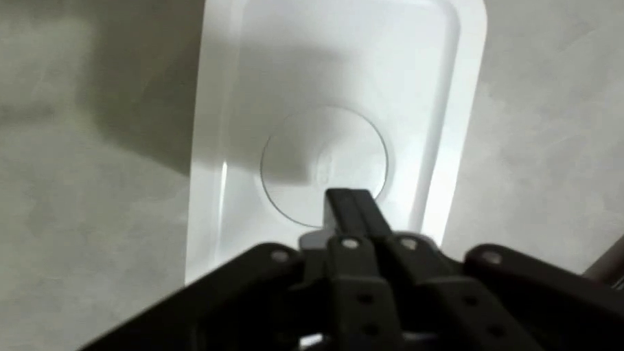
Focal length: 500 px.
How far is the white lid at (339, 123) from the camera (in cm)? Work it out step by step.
Real size: about 10.6 cm
Edge pixels: (195, 110), (466, 136)
Size in pixels = sqrt((466 - 195)^2 + (136 - 110)^2) = 272 px
Depth = focal length * real size / size in pixels = 500 * 10.6 / 272 = 19.5 cm
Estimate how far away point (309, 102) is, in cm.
18.9
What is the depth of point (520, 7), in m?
0.34
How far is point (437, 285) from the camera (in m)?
0.10
